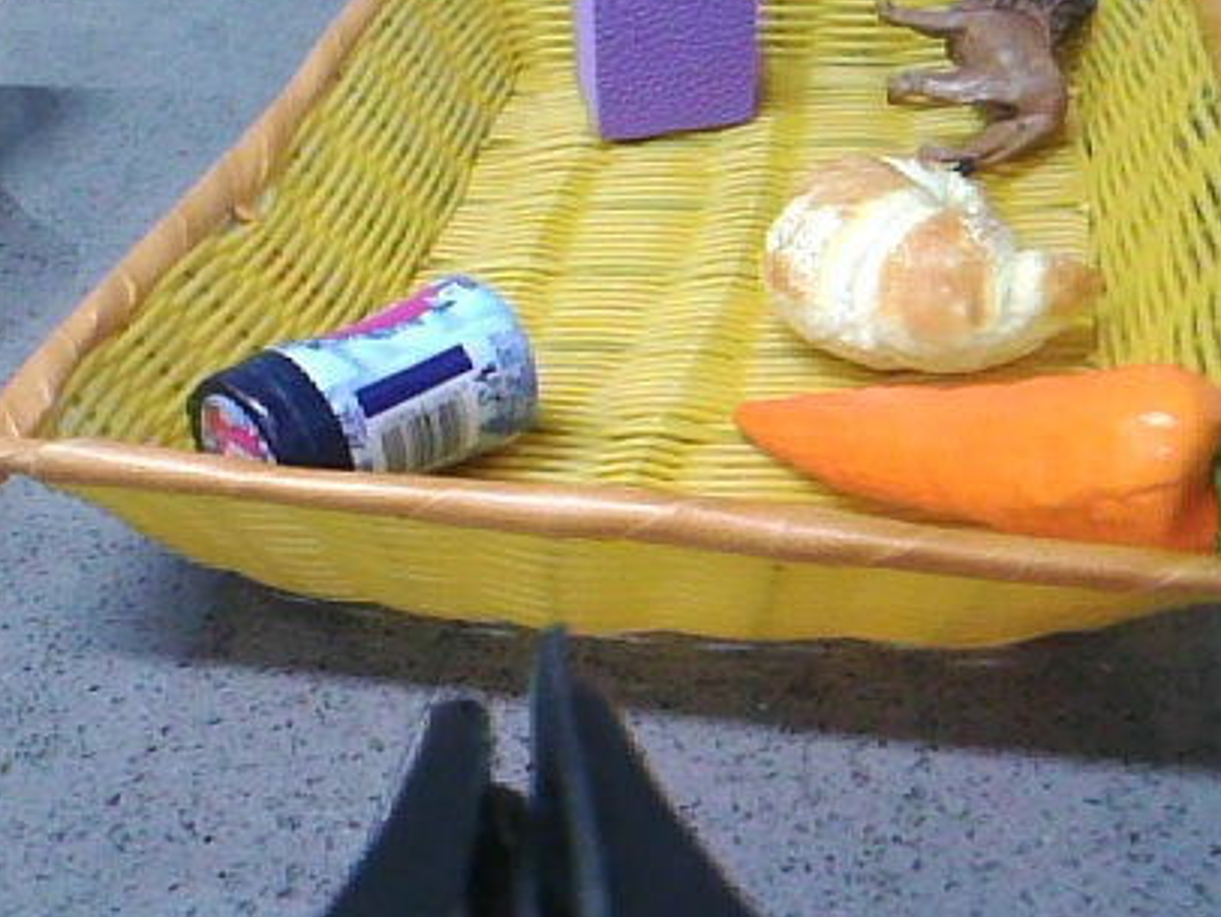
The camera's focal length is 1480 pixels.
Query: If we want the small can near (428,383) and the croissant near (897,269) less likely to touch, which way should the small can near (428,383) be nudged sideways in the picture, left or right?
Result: left
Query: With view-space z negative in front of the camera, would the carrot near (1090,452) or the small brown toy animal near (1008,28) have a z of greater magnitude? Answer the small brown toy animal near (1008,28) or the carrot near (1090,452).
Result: the small brown toy animal
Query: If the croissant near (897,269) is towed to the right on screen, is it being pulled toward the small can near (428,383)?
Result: no
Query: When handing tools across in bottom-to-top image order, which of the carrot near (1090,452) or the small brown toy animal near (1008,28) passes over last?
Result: the small brown toy animal
